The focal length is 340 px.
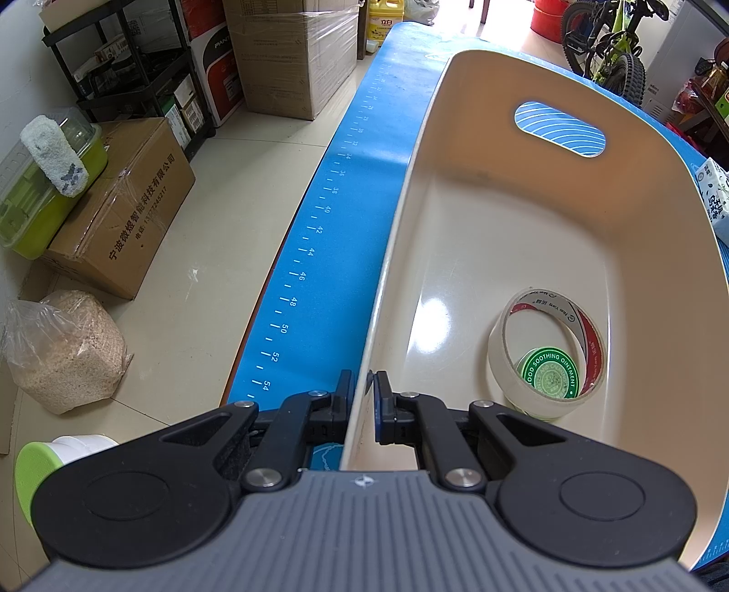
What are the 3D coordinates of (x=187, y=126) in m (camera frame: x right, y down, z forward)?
(-0.508, -0.491, 0.786)

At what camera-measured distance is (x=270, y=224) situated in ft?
2.604

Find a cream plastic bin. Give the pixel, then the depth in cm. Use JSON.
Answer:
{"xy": [638, 150], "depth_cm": 18.5}

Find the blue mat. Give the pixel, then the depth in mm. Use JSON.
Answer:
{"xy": [319, 255], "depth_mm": 243}

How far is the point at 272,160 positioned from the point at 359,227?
29.61 inches

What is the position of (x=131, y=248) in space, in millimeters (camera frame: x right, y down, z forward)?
(-535, -116, 641)

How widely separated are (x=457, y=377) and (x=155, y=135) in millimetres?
799

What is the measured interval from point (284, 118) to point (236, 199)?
344 millimetres

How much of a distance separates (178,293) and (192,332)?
10.8cm

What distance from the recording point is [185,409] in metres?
0.620

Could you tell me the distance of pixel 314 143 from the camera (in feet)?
2.981

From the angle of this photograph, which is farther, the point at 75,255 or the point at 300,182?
the point at 300,182

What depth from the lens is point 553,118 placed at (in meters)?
0.332

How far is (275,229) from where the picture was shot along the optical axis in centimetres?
78.9

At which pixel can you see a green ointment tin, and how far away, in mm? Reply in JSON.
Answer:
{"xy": [549, 375], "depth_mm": 189}

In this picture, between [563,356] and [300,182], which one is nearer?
[563,356]

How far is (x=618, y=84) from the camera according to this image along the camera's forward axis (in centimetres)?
56.4

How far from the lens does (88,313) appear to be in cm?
54.6

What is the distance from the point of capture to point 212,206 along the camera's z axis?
806mm

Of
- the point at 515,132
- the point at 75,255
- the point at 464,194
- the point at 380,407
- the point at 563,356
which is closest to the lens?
the point at 380,407
